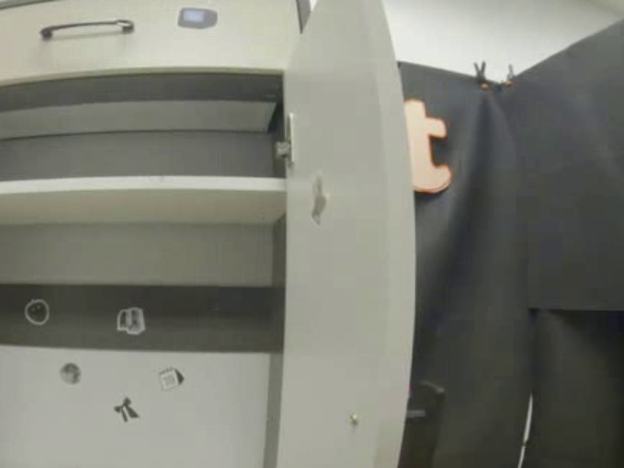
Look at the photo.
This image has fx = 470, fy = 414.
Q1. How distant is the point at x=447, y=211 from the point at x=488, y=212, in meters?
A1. 0.137 m

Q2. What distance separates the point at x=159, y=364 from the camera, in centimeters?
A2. 72.8 cm

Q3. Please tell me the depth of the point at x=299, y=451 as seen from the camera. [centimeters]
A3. 34.5 cm

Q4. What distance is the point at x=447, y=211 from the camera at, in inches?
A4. 45.0 in

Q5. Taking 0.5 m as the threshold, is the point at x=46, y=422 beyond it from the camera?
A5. yes

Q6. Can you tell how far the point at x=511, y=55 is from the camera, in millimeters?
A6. 1388 mm

